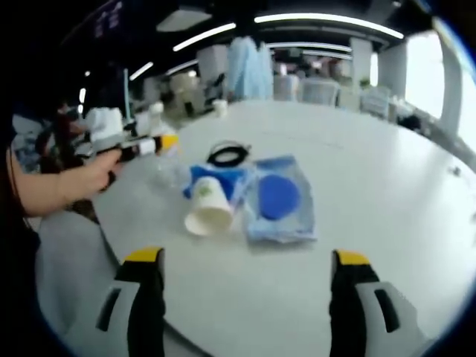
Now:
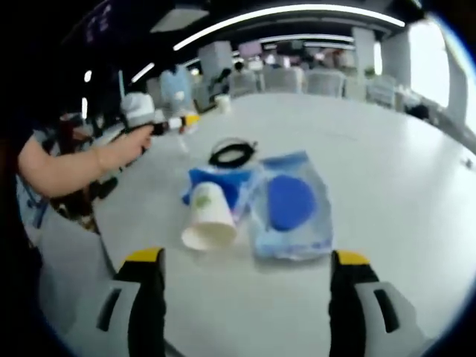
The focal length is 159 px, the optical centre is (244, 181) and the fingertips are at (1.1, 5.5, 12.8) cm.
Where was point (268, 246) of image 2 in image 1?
[258, 232]
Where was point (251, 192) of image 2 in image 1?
[245, 188]
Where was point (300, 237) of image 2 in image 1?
[286, 225]
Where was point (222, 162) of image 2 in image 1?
[219, 162]
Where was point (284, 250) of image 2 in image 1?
[272, 234]
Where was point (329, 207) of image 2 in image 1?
[311, 201]
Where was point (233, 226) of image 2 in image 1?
[230, 212]
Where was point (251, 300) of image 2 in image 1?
[244, 277]
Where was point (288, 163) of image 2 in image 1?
[277, 165]
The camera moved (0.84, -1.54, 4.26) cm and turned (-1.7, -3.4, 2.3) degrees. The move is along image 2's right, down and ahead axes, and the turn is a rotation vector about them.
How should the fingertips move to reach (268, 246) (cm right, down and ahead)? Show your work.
Match in image 1: (258, 232)
Lens distortion: too large to triangulate
Estimated depth ≈ 19.0 cm
Right of the camera ≈ 3.1 cm
Down from the camera ≈ 8.4 cm
Offset = (right, down, depth) - fingertips = (3.1, 8.4, 19.0) - (1.1, 5.5, 12.8) = (2.0, 2.9, 6.2) cm
Would the fingertips close on that exact spot? no
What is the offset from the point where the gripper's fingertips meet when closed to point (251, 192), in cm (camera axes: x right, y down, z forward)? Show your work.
Match in image 1: (245, 188)
Lens distortion: small
Without the rotation = (245, 188) rotated by (1.7, 3.4, -2.3) degrees = (255, 183)
Disparity in y = 183 - 192 = -9 px, too small to triangulate
Estimated depth ≈ 26.0 cm
Right of the camera = (x - centre x) × depth / focal length = (251 - 244) × 26.0 / 159 = 1.1 cm
Down from the camera = (y - centre y) × depth / focal length = (192 - 181) × 26.0 / 159 = 1.8 cm
Offset = (right, down, depth) - fingertips = (1.1, 1.8, 26.0) - (1.1, 5.5, 12.8) = (0.0, -3.7, 13.2) cm
Would the fingertips close on that exact spot? no
